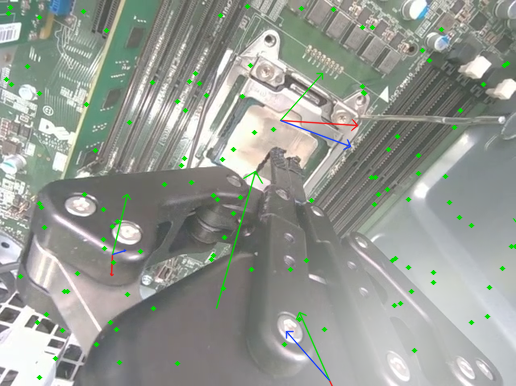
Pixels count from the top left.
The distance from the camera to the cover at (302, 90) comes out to six inches.
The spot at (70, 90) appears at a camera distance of six inches.
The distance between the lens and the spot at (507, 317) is five inches.
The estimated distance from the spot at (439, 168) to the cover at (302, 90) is four inches.
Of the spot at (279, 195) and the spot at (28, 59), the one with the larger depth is the spot at (28, 59).
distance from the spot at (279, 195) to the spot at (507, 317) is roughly four inches
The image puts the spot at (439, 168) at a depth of seven inches.
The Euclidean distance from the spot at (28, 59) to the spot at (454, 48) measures eight inches.
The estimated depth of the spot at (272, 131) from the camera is seven inches.
